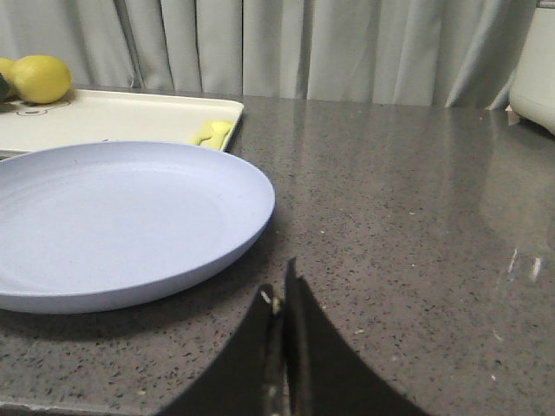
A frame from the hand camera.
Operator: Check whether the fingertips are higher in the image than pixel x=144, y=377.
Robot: Yes.
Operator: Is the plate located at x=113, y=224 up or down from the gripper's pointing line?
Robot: Down.
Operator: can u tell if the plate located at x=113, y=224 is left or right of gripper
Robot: Left.
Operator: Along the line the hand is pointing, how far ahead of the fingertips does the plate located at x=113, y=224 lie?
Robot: 7.5 in.
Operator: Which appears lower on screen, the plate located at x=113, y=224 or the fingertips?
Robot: The fingertips.
